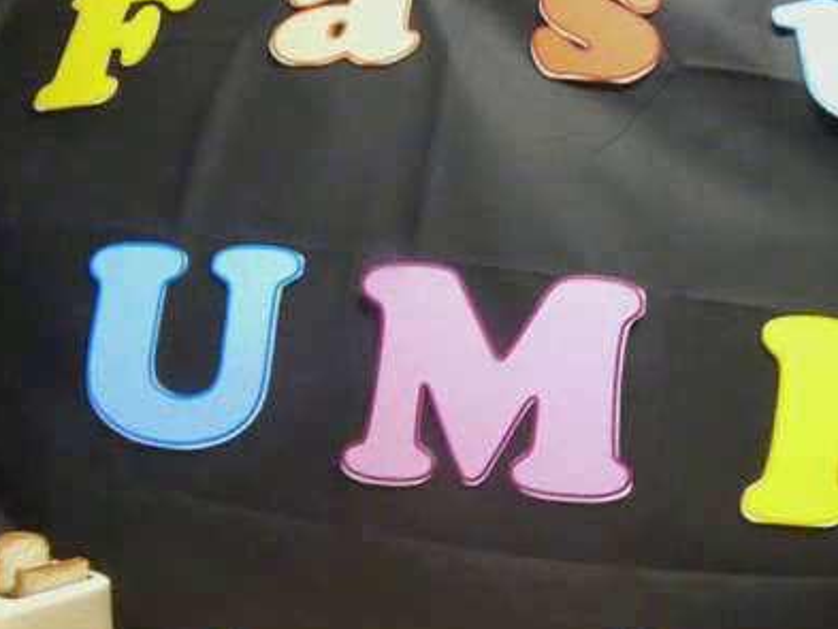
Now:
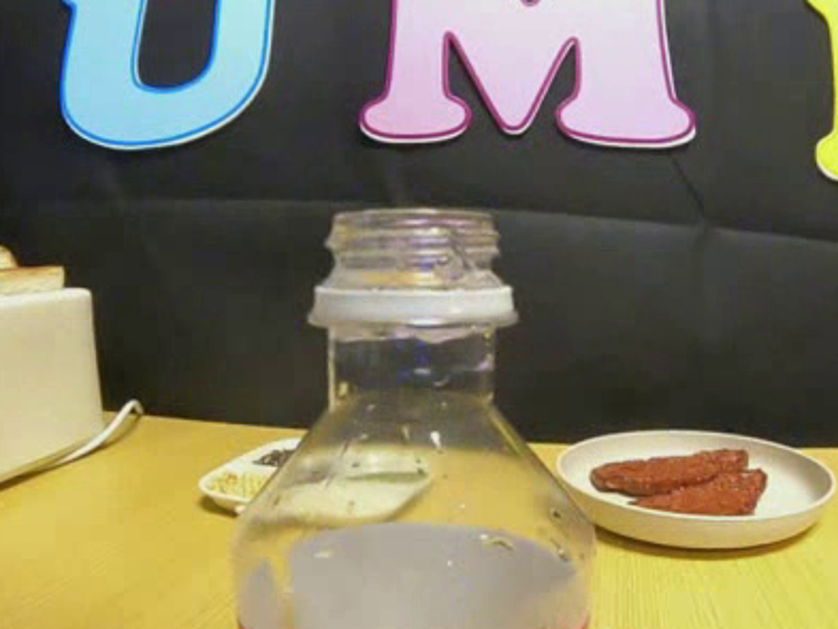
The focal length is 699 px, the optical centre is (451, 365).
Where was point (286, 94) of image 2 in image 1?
[283, 415]
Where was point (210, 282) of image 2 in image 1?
[209, 566]
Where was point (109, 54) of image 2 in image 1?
[130, 344]
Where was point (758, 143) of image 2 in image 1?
[688, 492]
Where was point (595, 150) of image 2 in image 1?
[540, 502]
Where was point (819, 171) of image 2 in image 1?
[742, 515]
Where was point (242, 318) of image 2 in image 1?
[235, 598]
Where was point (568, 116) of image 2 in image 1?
[520, 471]
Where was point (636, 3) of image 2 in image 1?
[597, 360]
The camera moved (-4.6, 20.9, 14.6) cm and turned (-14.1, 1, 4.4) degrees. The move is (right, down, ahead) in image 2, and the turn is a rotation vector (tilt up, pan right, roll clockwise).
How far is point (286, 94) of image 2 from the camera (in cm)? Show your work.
Match in image 1: (283, 415)
Lens distortion: too large to triangulate
Estimated depth ≈ 66.7 cm
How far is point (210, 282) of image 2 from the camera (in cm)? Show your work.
Match in image 1: (209, 566)
Lens distortion: too large to triangulate
Estimated depth ≈ 70.5 cm
